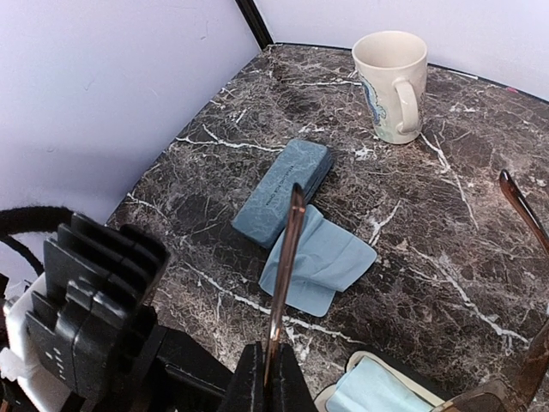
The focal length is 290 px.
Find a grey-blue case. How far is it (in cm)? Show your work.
Pixel: (304, 163)
Edge pixels: (250, 239), (318, 144)
Size in pixels = sqrt((318 - 250)^2 + (239 - 144)^2) = 117 px
True size: about 16.0 cm
Depth = focal length * true size / size in pixels = 290 * 16.0 / 117 = 39.7 cm
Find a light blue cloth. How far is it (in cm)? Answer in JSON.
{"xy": [369, 388], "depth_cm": 23.9}
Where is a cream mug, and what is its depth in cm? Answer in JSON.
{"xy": [389, 57], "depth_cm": 33.0}
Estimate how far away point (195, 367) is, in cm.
11.3
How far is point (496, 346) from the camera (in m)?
0.22
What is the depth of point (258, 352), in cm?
8.6
